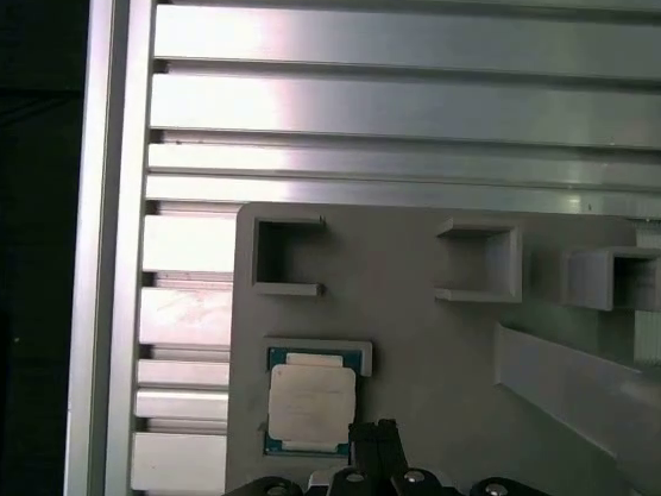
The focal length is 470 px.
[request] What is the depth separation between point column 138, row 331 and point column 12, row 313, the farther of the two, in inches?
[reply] around 33.5 inches
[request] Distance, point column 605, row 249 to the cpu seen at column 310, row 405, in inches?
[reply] around 6.3 inches
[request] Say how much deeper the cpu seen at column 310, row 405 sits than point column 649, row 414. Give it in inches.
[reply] around 4.8 inches
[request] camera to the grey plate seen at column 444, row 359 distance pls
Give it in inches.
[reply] around 9.9 inches
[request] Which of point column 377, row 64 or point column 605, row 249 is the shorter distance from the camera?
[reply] point column 605, row 249
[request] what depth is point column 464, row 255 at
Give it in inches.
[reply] around 10.0 inches
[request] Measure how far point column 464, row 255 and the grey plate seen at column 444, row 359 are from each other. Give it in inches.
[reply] around 2.3 inches
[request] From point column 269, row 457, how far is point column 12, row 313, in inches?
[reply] around 44.4 inches
